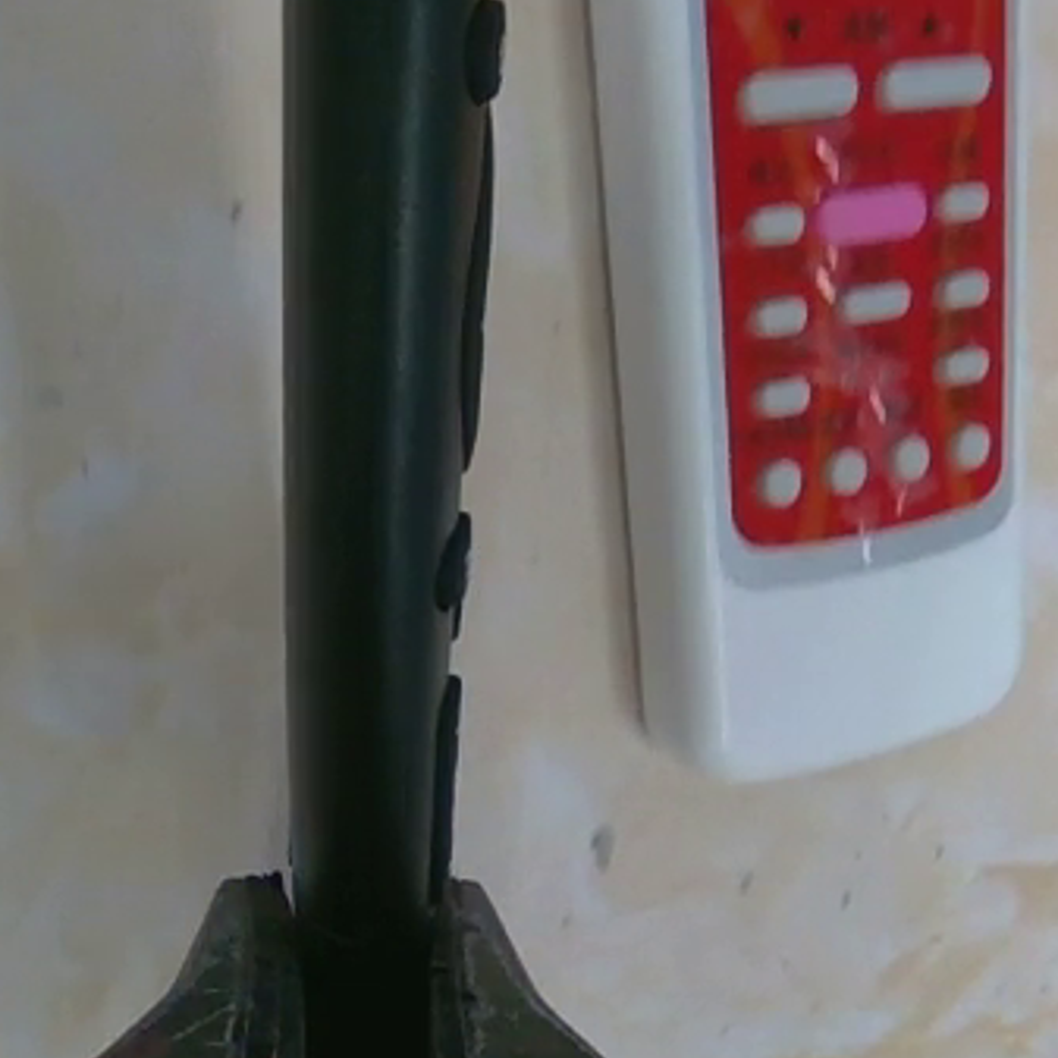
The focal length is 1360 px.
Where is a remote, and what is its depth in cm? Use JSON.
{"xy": [808, 73], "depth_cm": 15.0}
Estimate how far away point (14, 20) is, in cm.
13.5
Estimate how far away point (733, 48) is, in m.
0.147
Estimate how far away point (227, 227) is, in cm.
14.7
